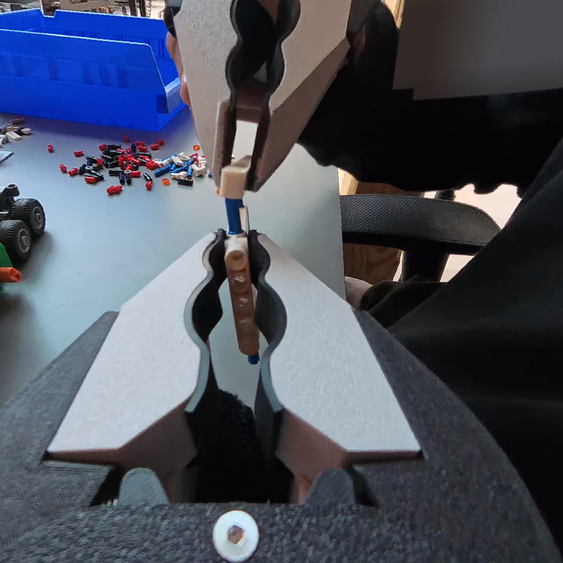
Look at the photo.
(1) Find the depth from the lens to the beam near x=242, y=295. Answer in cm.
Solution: 12.4 cm.
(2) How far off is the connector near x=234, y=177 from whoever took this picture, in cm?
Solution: 11.5 cm.
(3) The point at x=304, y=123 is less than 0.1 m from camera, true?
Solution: No.
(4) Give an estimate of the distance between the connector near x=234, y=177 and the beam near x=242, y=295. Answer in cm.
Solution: 3.9 cm.
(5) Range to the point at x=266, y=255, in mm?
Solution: 120 mm.
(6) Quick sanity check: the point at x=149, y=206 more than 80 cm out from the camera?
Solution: No.
